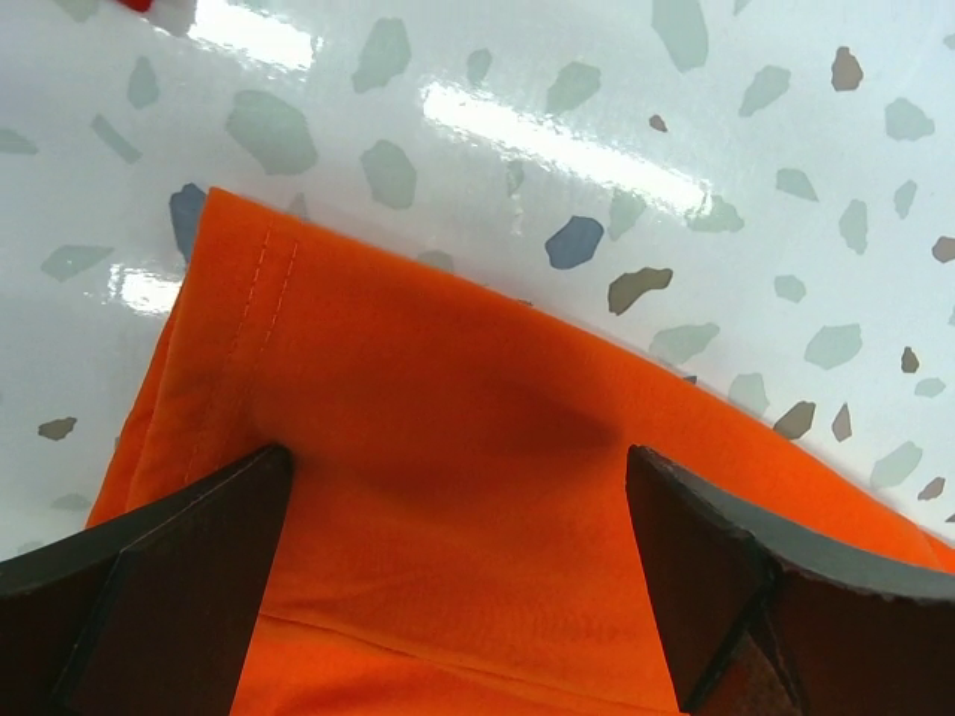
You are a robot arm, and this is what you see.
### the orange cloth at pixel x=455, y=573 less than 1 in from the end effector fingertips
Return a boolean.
false

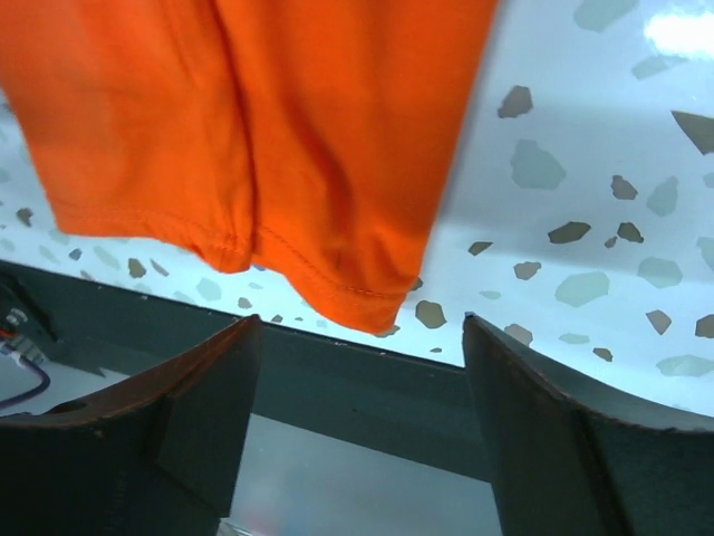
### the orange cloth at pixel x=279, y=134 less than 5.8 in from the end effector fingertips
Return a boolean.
true

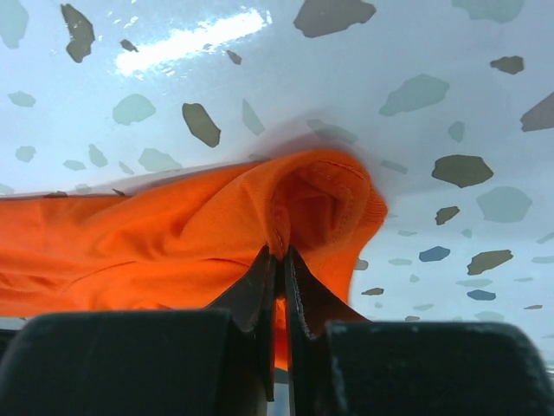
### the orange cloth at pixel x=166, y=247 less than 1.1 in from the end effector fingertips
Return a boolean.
false

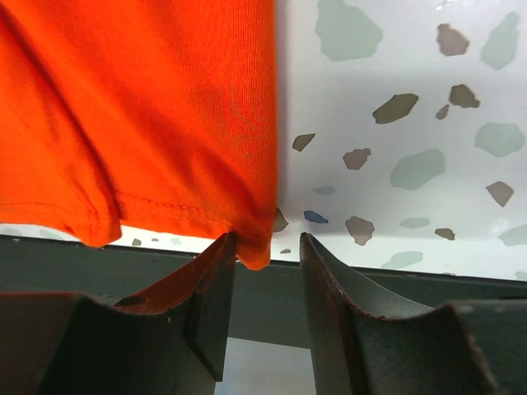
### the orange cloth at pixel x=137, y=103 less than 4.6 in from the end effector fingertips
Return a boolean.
true

